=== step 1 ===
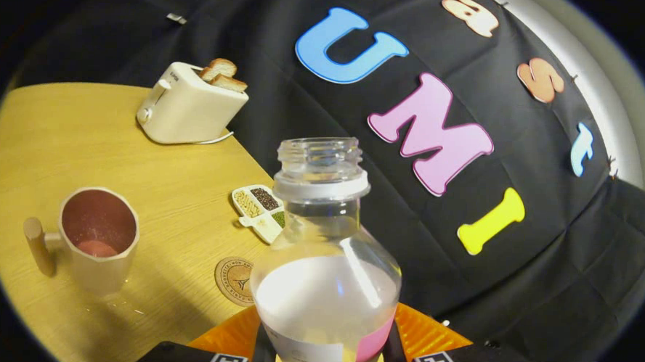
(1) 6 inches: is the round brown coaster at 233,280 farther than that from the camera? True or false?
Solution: True.
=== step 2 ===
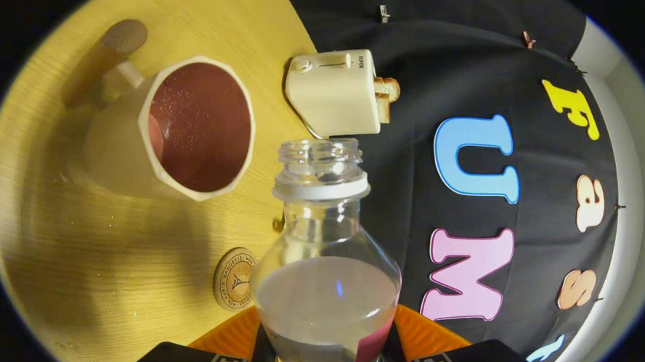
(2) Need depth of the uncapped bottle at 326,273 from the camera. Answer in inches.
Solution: 3.2
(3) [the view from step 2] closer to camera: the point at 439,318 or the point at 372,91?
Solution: point at 372,91
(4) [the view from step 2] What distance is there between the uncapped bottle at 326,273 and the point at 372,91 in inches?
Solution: 14.1
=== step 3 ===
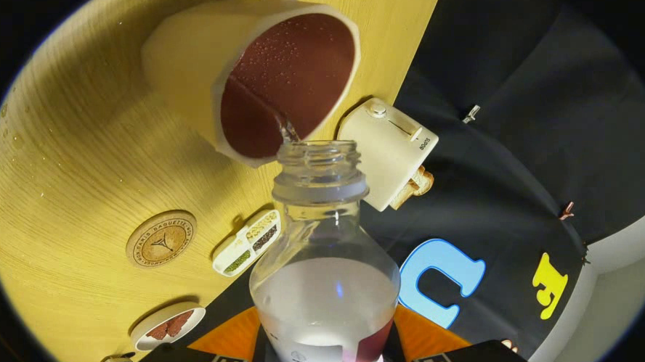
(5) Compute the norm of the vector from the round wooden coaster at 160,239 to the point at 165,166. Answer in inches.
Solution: 4.0
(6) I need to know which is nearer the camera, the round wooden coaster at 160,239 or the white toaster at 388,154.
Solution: round wooden coaster
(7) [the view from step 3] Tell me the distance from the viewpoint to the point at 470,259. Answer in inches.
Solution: 26.4
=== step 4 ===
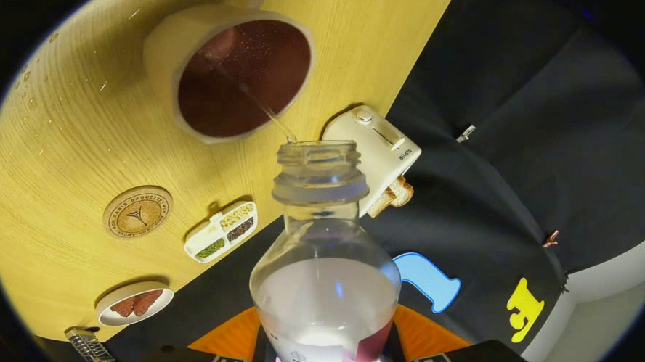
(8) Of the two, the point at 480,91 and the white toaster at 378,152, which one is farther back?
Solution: point at 480,91
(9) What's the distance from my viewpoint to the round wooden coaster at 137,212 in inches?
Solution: 8.5
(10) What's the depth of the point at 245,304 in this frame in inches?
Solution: 22.2
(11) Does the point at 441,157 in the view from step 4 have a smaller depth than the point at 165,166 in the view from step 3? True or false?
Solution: False.
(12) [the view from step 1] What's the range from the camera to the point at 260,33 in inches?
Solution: 26.5
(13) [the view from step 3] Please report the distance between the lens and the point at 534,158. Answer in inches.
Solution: 31.3
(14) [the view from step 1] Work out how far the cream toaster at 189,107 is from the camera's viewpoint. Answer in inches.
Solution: 14.7
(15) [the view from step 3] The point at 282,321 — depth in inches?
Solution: 3.0
